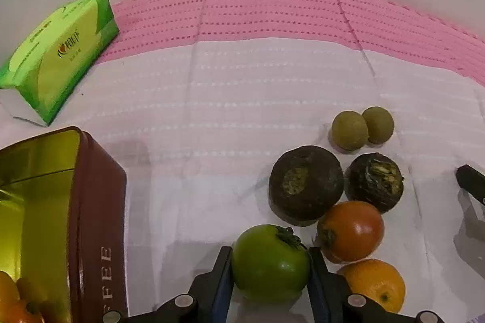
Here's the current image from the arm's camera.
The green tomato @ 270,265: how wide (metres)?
That'd be about 0.034 metres.

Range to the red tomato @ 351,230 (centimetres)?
The camera is 11.3 centimetres from the red tomato @ 351,230.

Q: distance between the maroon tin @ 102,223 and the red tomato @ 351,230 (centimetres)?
Around 12.8 centimetres, point to point.

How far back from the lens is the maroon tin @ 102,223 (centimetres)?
Approximately 10.8 centimetres.

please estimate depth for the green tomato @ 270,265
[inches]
Estimated at 3.8 inches.

